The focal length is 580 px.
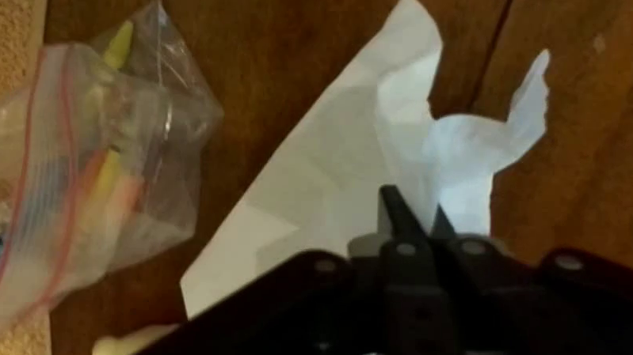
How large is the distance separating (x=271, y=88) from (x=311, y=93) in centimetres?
1.7

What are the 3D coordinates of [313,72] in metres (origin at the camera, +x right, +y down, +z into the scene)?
(-0.001, -0.044, 0.239)

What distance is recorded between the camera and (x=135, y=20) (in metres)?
0.221

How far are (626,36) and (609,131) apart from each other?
0.042m

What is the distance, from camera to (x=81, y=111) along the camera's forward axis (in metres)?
0.174

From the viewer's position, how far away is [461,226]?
17.4cm

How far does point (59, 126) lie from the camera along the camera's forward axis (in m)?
0.165

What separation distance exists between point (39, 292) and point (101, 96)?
2.63 inches

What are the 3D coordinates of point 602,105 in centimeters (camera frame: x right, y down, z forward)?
(12.2, -3.1, 24.9)

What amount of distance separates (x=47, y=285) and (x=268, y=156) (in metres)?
0.104

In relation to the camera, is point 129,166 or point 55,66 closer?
point 55,66

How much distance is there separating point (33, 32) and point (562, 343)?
217 mm

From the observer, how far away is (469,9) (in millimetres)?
229

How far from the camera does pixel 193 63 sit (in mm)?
231

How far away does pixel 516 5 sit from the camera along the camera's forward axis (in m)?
0.229

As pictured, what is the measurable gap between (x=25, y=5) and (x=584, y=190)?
0.820ft

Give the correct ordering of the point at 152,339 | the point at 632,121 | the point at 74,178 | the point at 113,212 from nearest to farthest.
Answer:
1. the point at 74,178
2. the point at 113,212
3. the point at 632,121
4. the point at 152,339

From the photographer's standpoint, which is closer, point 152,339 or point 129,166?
point 129,166

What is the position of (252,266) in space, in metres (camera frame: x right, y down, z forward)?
(-0.024, 0.032, 0.215)

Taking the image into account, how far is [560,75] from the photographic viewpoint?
243 millimetres

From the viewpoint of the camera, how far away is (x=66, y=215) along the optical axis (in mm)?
179

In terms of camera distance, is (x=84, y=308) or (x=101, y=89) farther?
(x=84, y=308)

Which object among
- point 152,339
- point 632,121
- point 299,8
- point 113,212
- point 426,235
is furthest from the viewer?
point 152,339
